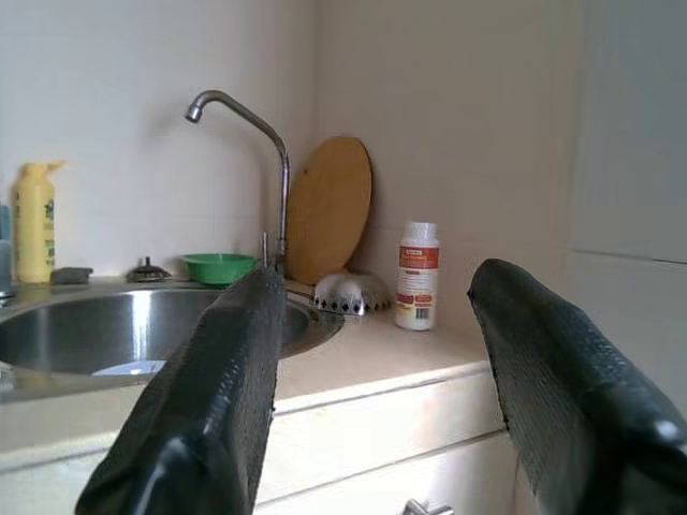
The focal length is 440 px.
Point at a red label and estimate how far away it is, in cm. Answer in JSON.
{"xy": [419, 256], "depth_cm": 52.3}
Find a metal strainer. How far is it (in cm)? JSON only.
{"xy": [351, 293], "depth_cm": 61.1}
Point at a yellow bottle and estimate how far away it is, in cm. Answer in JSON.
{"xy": [34, 222], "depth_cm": 66.5}
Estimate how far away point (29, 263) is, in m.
0.668
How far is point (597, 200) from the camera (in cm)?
39.2
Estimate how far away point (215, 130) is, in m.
0.842
